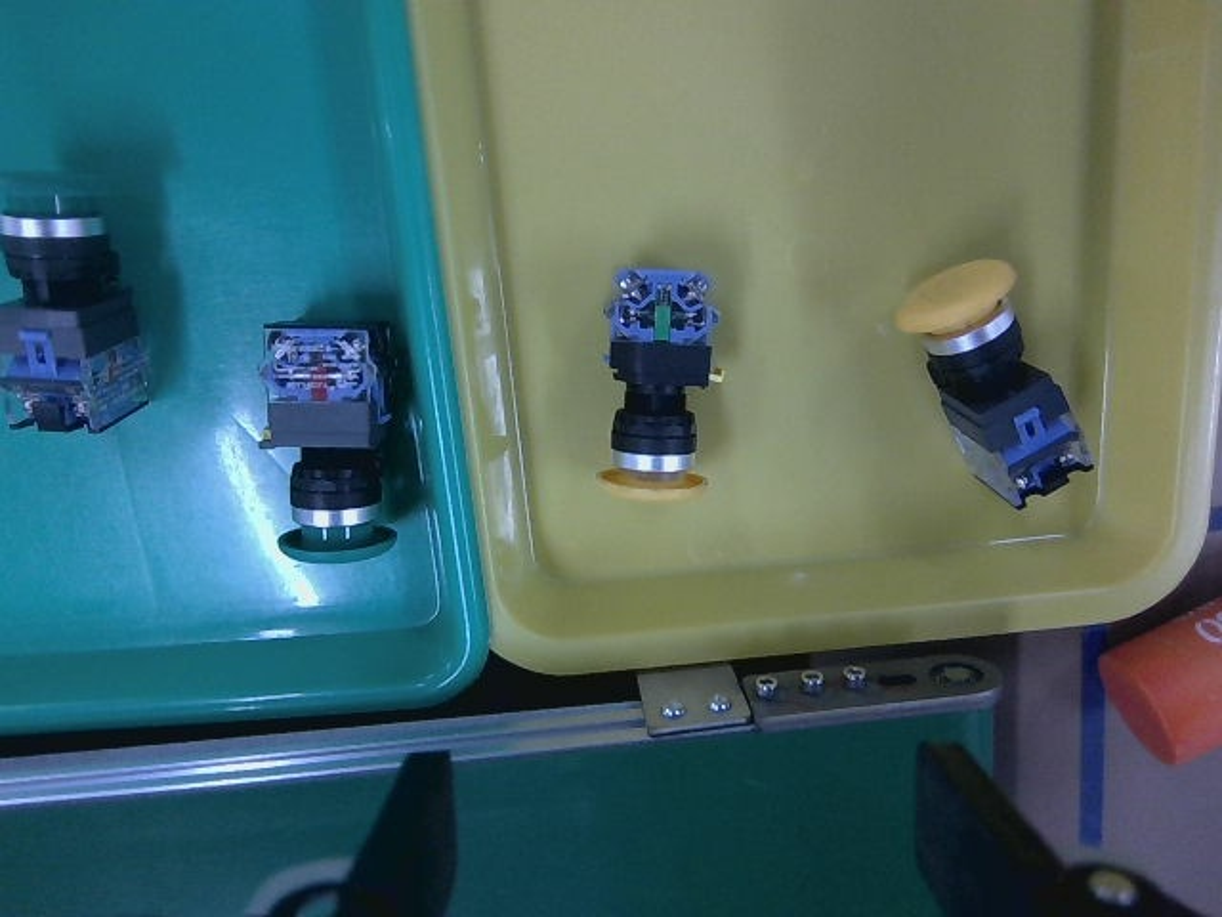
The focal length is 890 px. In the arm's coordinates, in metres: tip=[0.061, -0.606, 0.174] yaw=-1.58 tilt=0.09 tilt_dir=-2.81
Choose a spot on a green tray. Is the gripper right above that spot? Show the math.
Green tray: pixel (249, 134)
Where the gripper would land: (634, 526)
Gap right in the image ≈ -0.122 m
Gap up in the image ≈ 0.139 m
Image right, in the arm's axes = (cos(yaw), sin(yaw)) = (cos(-1.58), sin(-1.58)) = (-0.009, -1.000)
Image up, in the arm's axes = (-sin(yaw), cos(yaw)) = (1.000, -0.009)
Move = gap right × image right + gap up × image up = -0.122 × (-0.009, -1.000) + 0.139 × (1.000, -0.009) = (0.140, 0.121) m
New position = tip + move = (0.061, -0.606) + (0.140, 0.121) = (0.201, -0.485) m
Length of the move = √(0.140² + 0.121²) = 0.185 m
Lined up (within 0.02 m)? 0.185 ≥ 0.02, so no
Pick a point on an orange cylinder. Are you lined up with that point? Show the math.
Orange cylinder: pixel (1159, 677)
Where the gripper would land: (634, 526)
Gap right in the image ≈ 0.190 m
Gap up in the image ≈ -0.056 m
Image right, in the arm's axes = (cos(yaw), sin(yaw)) = (cos(-1.58), sin(-1.58)) = (-0.009, -1.000)
Image up, in the arm's axes = (-sin(yaw), cos(yaw)) = (1.000, -0.009)
Move = gap right × image right + gap up × image up = 0.190 × (-0.009, -1.000) + (-0.056) × (1.000, -0.009) = (-0.058, -0.189) m
New position = tip + move = (0.061, -0.606) + (-0.058, -0.189) = (0.003, -0.795) m
Length of the move = √((-0.058)² + (-0.189)²) = 0.198 m
Lined up (within 0.02 m)? 0.198 ≥ 0.02, so no
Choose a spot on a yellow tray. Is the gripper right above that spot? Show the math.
Yellow tray: pixel (816, 153)
Where the gripper would land: (634, 526)
Gap right in the image ≈ 0.064 m
Gap up in the image ≈ 0.130 m
Image right, in the arm's axes = (cos(yaw), sin(yaw)) = (cos(-1.58), sin(-1.58)) = (-0.009, -1.000)
Image up, in the arm's axes = (-sin(yaw), cos(yaw)) = (1.000, -0.009)
Move = gap right × image right + gap up × image up = 0.064 × (-0.009, -1.000) + 0.130 × (1.000, -0.009) = (0.129, -0.065) m
New position = tip + move = (0.061, -0.606) + (0.129, -0.065) = (0.190, -0.671) m
Length of the move = √(0.129² + (-0.065)²) = 0.144 m
Lined up (within 0.02 m)? 0.144 ≥ 0.02, so no
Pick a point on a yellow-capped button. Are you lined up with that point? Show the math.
Yellow-capped button: pixel (957, 300)
Where the gripper would land: (634, 526)
Gap right in the image ≈ 0.098 m
Gap up in the image ≈ 0.081 m
Image right, in the arm's axes = (cos(yaw), sin(yaw)) = (cos(-1.58), sin(-1.58)) = (-0.009, -1.000)
Image up, in the arm's axes = (-sin(yaw), cos(yaw)) = (1.000, -0.009)
Move = gap right × image right + gap up × image up = 0.098 × (-0.009, -1.000) + 0.081 × (1.000, -0.009) = (0.080, -0.099) m
New position = tip + move = (0.061, -0.606) + (0.080, -0.099) = (0.141, -0.705) m
Length of the move = √(0.080² + (-0.099)²) = 0.127 m
Lined up (within 0.02 m)? 0.127 ≥ 0.02, so no
